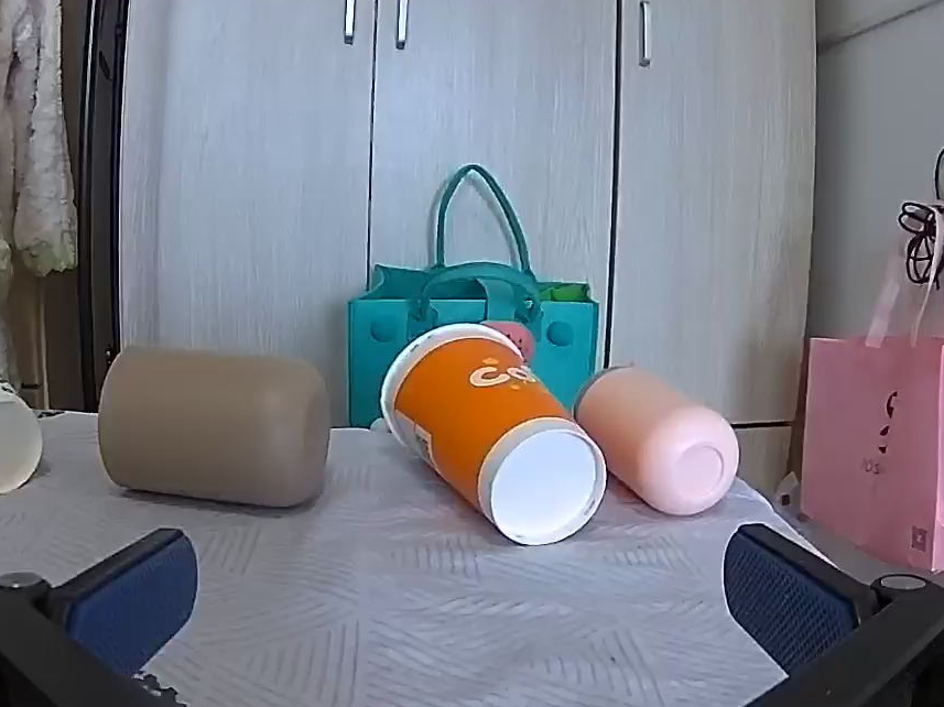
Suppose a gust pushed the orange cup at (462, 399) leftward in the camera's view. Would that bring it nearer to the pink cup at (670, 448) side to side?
no
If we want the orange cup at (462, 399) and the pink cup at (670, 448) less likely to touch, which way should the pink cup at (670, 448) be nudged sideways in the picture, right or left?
right
